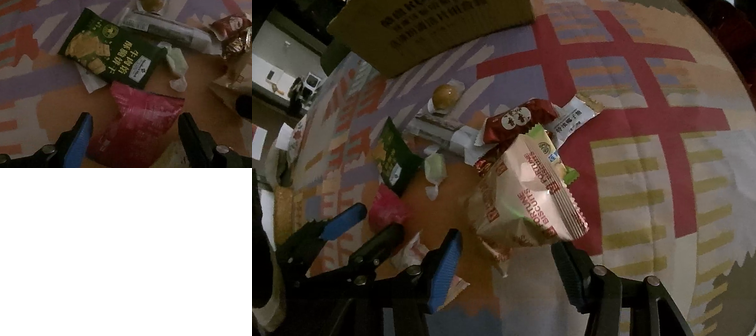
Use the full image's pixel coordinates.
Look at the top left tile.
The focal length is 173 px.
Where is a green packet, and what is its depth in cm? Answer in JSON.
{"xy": [109, 55], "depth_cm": 13.9}
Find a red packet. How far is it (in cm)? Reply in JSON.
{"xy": [137, 128], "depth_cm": 11.2}
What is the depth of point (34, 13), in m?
0.18
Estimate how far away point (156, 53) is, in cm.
14.1
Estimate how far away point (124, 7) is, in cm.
18.3
